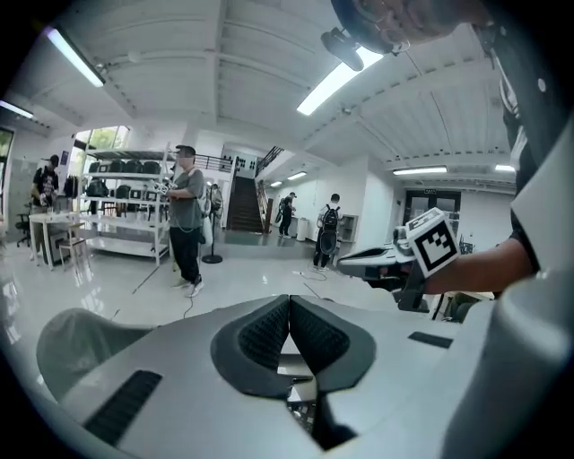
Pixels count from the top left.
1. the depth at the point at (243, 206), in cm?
478.5cm
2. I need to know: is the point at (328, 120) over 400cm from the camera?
no
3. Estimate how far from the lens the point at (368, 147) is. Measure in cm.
251.9cm
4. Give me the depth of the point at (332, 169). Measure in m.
3.787m
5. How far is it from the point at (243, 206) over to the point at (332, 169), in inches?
128.5in
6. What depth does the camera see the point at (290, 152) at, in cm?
343.1cm
